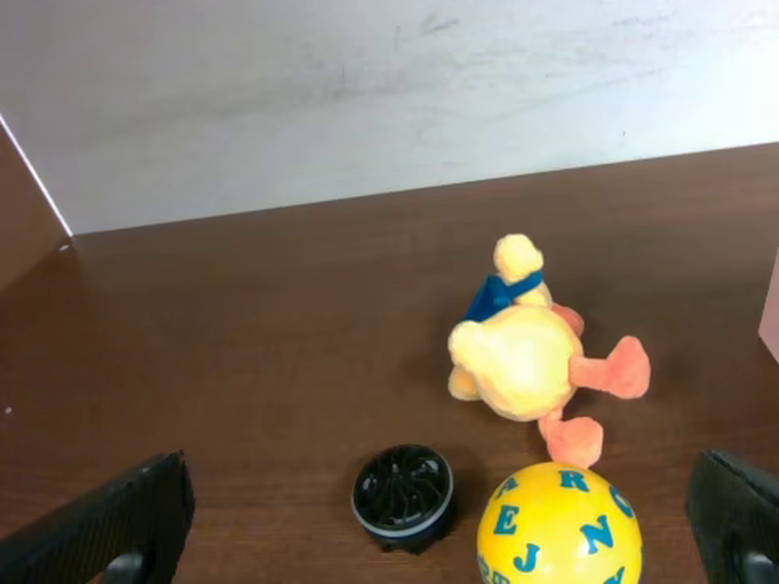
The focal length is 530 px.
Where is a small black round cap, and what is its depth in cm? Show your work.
Location: (403, 503)
Edges: (403, 445), (403, 549)
Span in the image = 549 - 445 = 104 px
True span: about 5.2 cm
Distance = focal length * true span / span in the image = 530 * 5.2 / 104 = 26.5 cm
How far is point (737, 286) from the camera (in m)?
0.39
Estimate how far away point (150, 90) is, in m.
0.58
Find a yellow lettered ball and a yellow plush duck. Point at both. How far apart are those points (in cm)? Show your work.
Yellow lettered ball: at (559, 529), depth: about 20.6 cm
Yellow plush duck: at (523, 367), depth: about 28.5 cm
Gap in the image plane: about 5.3 cm
Depth gap = 28.5 - 20.6 = 7.9 cm
Total distance = sqrt(gap in the image plane^2 + depth gap^2) = sqrt(5.3^2 + 7.9^2) = 9.5 cm
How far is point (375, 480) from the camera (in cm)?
27.0
